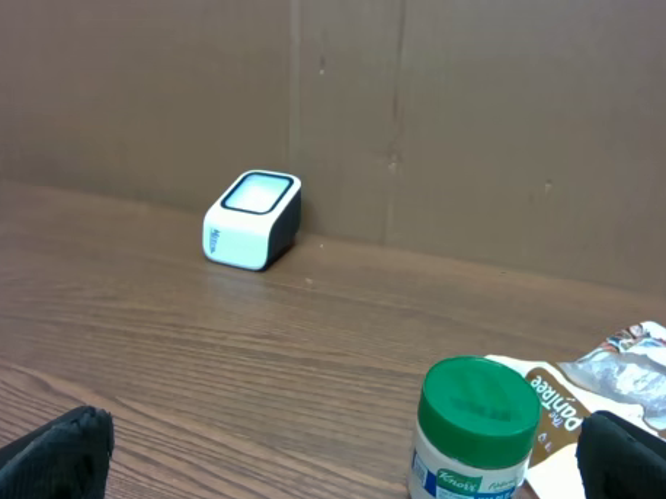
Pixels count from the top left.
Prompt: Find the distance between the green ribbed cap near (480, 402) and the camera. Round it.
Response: approx. 26 cm

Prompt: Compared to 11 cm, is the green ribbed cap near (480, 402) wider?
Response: no

